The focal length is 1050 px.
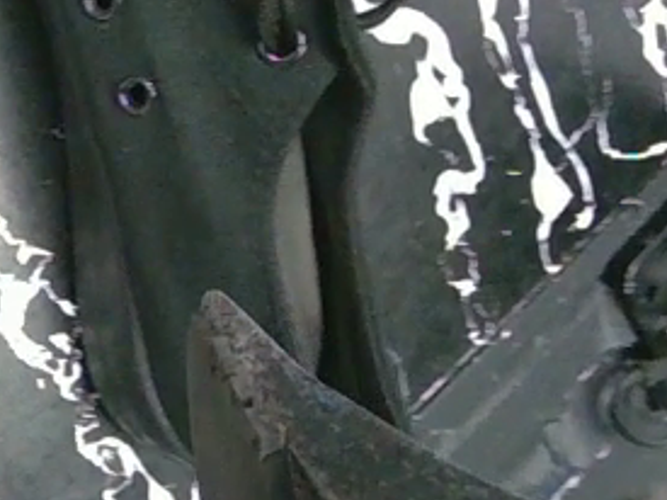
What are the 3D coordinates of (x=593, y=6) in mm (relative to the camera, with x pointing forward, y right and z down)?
(364, 82, -80)

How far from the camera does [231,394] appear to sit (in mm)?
106

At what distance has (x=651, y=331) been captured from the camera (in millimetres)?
396

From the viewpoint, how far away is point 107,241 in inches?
8.89

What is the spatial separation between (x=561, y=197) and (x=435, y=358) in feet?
0.233

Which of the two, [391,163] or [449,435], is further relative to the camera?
[449,435]

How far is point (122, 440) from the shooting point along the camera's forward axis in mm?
270

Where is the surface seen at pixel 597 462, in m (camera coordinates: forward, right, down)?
(0.396, 0.088, 0.073)

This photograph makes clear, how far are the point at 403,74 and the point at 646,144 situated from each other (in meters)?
0.115

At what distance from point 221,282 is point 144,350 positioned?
2.9 centimetres

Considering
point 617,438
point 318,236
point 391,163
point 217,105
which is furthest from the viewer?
point 617,438

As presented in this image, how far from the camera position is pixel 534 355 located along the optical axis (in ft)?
1.214

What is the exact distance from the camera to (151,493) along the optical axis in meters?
0.278

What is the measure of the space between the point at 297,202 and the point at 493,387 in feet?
0.510

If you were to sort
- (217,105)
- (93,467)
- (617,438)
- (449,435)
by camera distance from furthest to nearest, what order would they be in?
1. (617,438)
2. (449,435)
3. (93,467)
4. (217,105)

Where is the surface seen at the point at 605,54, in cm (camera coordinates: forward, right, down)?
(37.1, 8.7, -6.5)

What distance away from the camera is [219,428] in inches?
4.60

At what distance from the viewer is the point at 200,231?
212mm

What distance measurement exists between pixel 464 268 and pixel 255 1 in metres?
0.155

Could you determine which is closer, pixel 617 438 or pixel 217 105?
pixel 217 105

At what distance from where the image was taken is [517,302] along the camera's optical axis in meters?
0.360

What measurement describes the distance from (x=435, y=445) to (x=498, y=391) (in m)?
0.029
